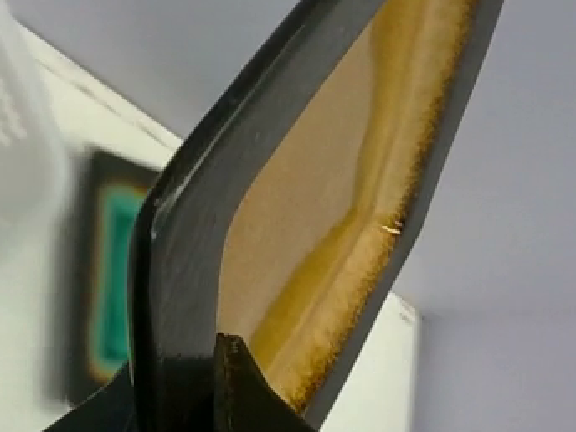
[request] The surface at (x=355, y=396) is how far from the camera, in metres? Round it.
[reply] Roughly 0.83 m.
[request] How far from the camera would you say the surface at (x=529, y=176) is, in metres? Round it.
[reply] Roughly 0.59 m.
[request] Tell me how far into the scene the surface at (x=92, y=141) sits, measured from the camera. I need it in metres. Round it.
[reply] Roughly 0.51 m.
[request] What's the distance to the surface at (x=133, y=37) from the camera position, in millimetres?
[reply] Roughly 468 mm.
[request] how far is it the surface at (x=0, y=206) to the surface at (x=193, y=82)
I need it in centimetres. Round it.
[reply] Roughly 19 cm.
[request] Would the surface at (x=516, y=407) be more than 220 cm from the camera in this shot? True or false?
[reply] False.
